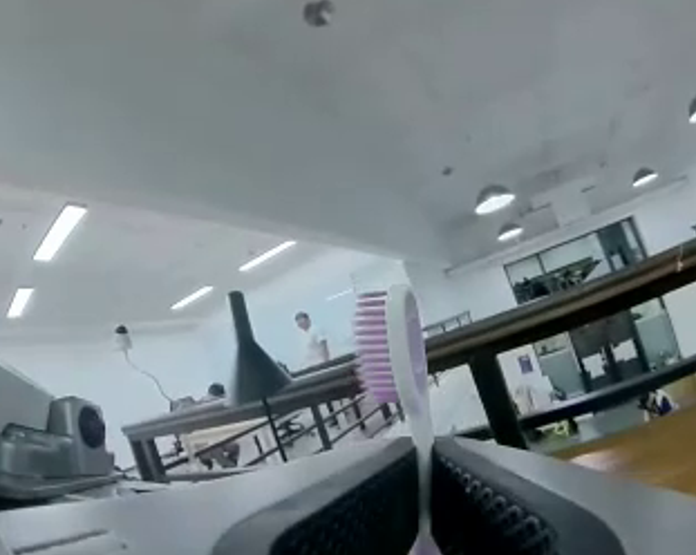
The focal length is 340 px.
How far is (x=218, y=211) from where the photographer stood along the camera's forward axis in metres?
2.350

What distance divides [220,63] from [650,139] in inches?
254.89

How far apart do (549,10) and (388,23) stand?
61.75 inches

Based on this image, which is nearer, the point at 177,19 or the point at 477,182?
the point at 177,19

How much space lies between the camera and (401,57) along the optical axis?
2658mm

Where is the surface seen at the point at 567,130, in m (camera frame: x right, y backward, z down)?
(3.087, -3.935, -2.157)

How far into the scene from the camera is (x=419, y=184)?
15.167 feet

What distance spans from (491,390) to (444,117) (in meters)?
3.582

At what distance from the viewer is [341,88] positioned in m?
2.889

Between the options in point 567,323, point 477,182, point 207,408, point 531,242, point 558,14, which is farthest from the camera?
point 531,242

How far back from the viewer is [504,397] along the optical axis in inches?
23.91

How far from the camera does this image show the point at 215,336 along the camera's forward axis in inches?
263.06

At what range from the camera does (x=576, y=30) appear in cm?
240.7

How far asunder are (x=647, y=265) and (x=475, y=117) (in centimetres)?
371.2

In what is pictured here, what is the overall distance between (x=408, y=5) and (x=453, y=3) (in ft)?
1.279

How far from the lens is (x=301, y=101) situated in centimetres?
297.3

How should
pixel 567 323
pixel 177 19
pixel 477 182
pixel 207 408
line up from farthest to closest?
1. pixel 477 182
2. pixel 177 19
3. pixel 207 408
4. pixel 567 323

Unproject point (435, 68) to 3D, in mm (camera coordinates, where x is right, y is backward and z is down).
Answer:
(756, -2815, -2008)

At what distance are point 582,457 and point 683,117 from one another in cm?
636.4

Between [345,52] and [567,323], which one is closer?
[567,323]

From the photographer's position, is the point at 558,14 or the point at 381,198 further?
the point at 381,198

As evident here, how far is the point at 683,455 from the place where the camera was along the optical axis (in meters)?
0.283

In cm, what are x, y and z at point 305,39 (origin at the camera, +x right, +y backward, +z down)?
(-41.2, -236.9, -185.8)
